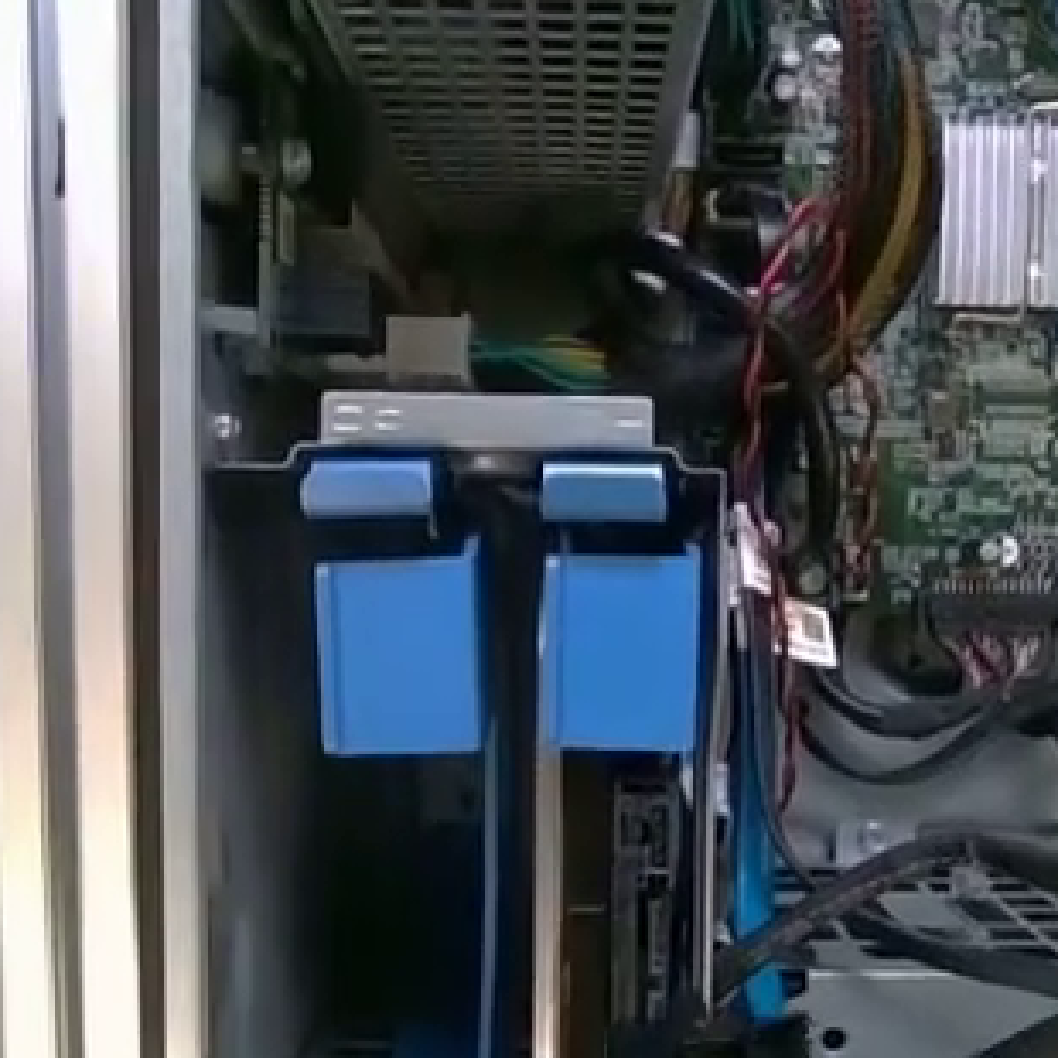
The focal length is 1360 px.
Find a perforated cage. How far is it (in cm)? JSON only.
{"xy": [523, 100], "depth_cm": 21.1}
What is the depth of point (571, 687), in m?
0.182
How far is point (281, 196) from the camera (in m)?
0.194
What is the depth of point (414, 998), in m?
0.298
